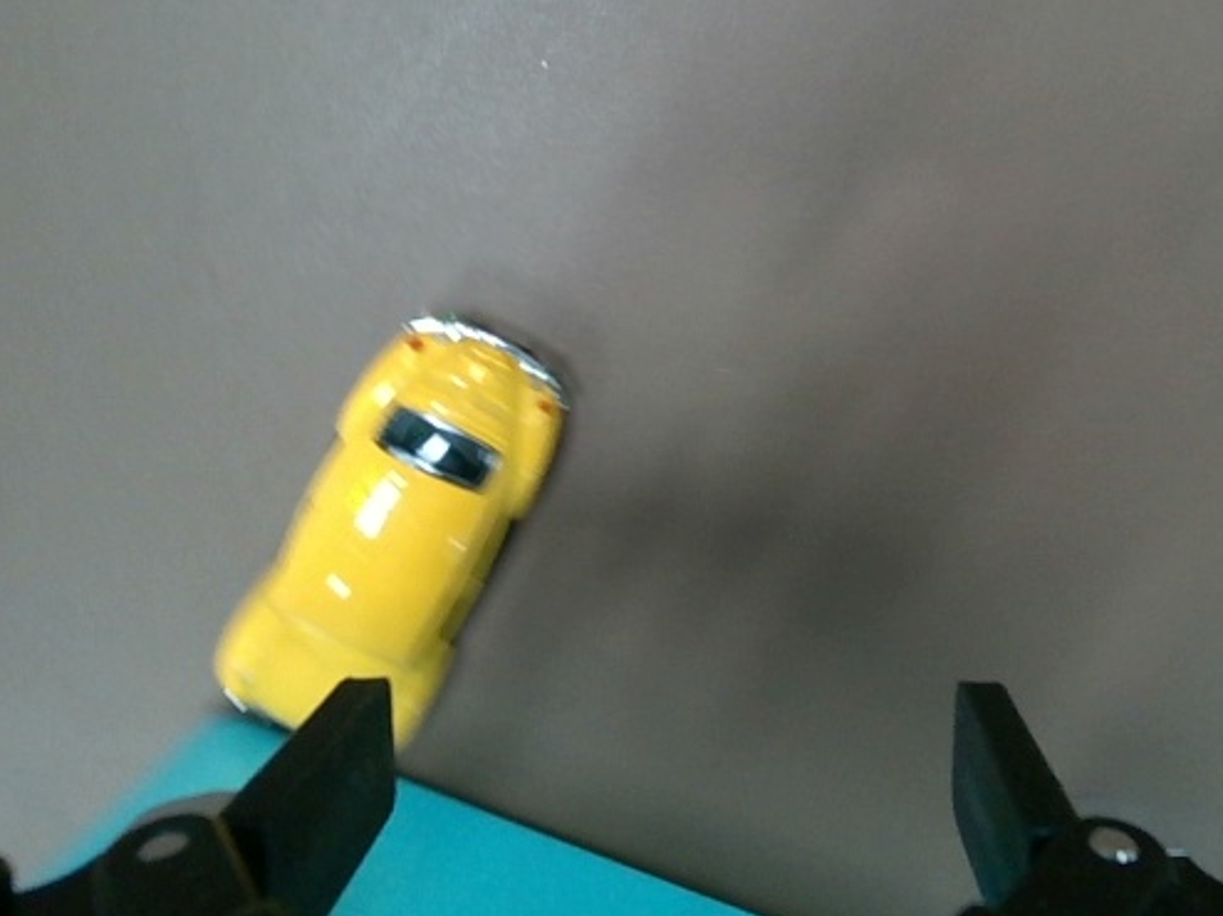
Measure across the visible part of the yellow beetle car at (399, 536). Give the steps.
Actual size ≈ 4.5 cm
Edges: (307, 490), (483, 579)
Size in the image = √((483 − 307)² + (579 − 490)²) = 197 px
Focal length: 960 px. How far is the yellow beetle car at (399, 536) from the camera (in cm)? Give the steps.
Depth = focal length × actual size ÷ size in the image = 960 × 4.5 ÷ 197 = 21.9 cm
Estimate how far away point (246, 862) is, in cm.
11.0
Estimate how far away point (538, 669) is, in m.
0.250
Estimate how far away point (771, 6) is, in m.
0.227
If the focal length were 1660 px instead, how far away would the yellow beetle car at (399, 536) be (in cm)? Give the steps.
Depth = focal length × actual size ÷ size in the image = 1660 × 4.5 ÷ 197 = 37.9 cm
